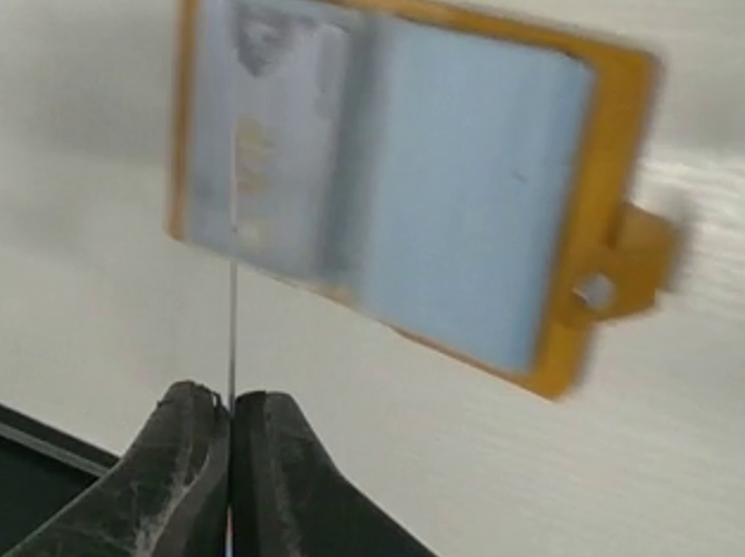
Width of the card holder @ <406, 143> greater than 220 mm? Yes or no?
no

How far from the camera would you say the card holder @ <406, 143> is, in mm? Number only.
299

